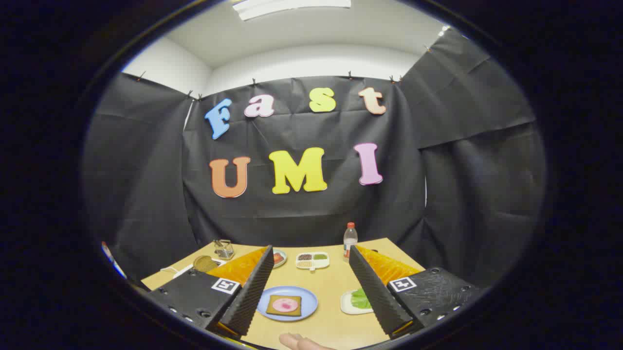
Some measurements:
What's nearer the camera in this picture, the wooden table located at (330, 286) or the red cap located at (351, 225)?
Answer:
wooden table
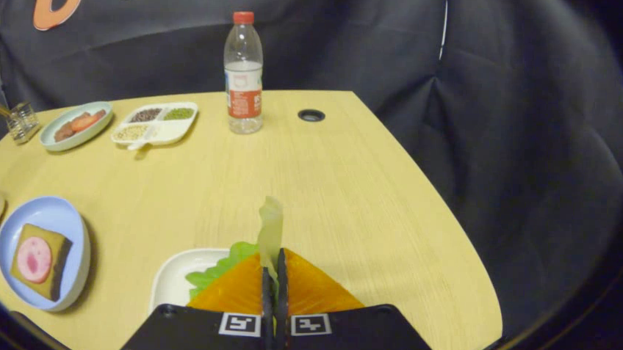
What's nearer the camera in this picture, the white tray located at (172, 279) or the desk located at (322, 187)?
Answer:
white tray
